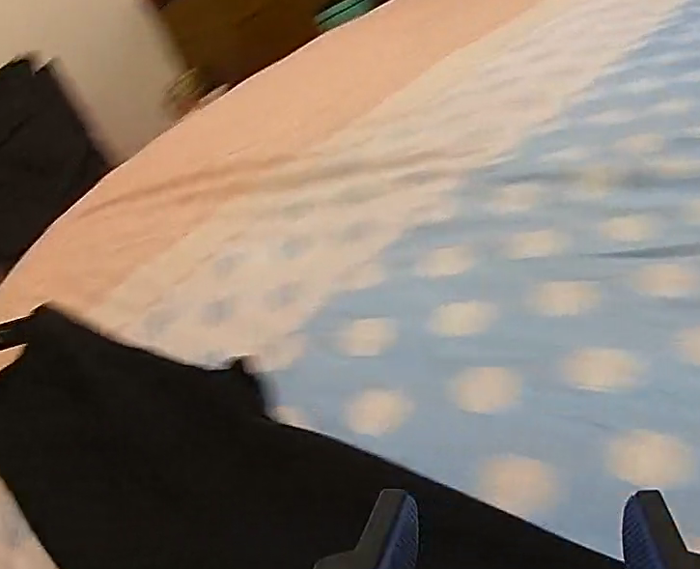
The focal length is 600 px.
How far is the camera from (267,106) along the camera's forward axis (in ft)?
2.495

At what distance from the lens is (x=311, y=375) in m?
0.346

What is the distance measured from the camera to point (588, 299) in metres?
0.304

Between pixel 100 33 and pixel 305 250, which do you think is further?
pixel 100 33

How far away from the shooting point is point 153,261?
1.758 feet

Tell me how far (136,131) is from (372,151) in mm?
1969

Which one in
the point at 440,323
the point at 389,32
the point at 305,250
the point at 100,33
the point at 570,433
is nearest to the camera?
the point at 570,433

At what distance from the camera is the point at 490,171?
441mm

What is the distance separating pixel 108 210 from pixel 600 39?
60.9 centimetres

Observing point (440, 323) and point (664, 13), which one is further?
point (664, 13)

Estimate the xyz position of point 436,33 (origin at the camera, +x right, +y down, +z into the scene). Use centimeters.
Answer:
(10.5, -35.9, 79.1)

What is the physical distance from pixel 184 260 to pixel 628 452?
40.6 centimetres

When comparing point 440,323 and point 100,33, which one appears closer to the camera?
point 440,323

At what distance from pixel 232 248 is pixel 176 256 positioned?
6.5cm

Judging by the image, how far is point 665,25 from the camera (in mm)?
583

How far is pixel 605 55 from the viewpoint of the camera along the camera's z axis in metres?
0.553

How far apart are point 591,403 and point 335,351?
0.156 m

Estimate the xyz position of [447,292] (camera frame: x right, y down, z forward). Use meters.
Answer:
(0.059, 0.005, 0.355)

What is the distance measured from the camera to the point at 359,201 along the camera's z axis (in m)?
0.478

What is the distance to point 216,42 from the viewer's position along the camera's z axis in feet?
6.525

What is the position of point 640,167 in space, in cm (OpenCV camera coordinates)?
(20.0, -8.8, 37.9)

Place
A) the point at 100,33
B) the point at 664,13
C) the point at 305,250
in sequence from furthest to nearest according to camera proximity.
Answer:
1. the point at 100,33
2. the point at 664,13
3. the point at 305,250

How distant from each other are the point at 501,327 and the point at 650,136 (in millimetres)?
222
